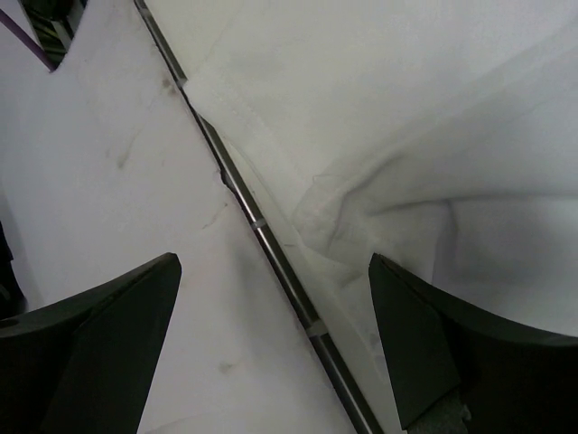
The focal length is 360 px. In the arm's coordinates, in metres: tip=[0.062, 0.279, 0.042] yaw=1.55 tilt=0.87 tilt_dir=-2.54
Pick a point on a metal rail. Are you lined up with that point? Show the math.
Metal rail: pixel (364, 420)
Going straight down, the gripper lands at: (313, 245)
Error right in the picture ≈ 0.031 m
Error up in the picture ≈ -0.088 m
Picture right, in the arm's axes = (cos(yaw), sin(yaw)) = (cos(1.55), sin(1.55)) = (0.021, 1.000)
Picture up, in the arm's axes = (-sin(yaw), cos(yaw)) = (-1.000, 0.021)
Move = error right × picture right + error up × picture up = 0.031 × (0.021, 1.000) + (-0.088) × (-1.000, 0.021) = (0.089, 0.029) m
Goal = tip + move = (0.062, 0.279) + (0.089, 0.029) = (0.151, 0.308) m
Distance to move = √(0.089² + 0.029²) = 0.094 m
Lined up (within 0.02 m)? 0.094 ≥ 0.02, so no
